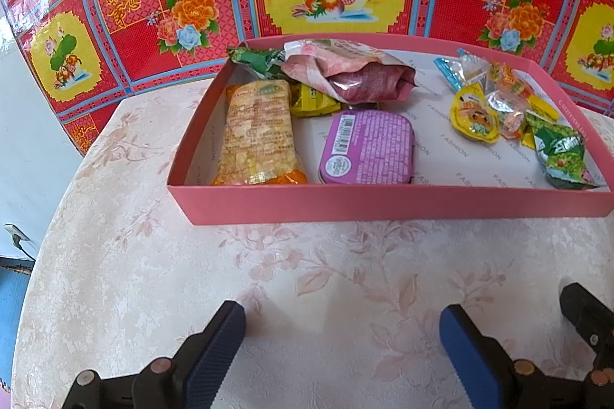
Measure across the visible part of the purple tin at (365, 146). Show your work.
Actual size ≈ 4.7 cm
Opposite edges: (324, 146), (413, 146)
Size in pixels = 413 - 324 = 89 px
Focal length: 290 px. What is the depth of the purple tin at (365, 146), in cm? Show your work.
Distance = focal length · actual size / size in pixels = 290 · 4.7 / 89 = 15.3 cm
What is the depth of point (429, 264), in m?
0.132
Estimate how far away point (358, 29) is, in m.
0.205
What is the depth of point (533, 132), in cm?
16.3
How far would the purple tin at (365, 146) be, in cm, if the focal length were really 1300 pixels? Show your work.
Distance = focal length · actual size / size in pixels = 1300 · 4.7 / 89 = 68.7 cm
